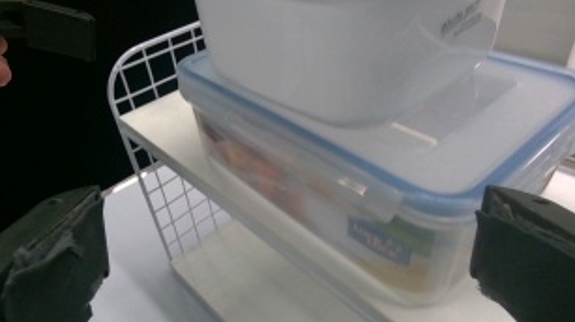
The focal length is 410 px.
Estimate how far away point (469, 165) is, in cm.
14.6
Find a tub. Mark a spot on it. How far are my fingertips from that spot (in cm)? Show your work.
Where the fingertips would meet: pixel (286, 203), depth ≈ 11.2 cm
Tub: pixel (336, 19), depth ≈ 13.2 cm
Forward = object depth - fingertip depth = 13.2 - 11.2 = 2.0 cm
Right of the fingertips ≈ 1.8 cm
Down from the fingertips ≈ -5.9 cm
Distance = √(forward² + right² + down²) = √(2.0² + 1.8² + (-5.9)²) = 6.5 cm
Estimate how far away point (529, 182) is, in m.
0.15
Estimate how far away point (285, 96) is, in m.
0.17
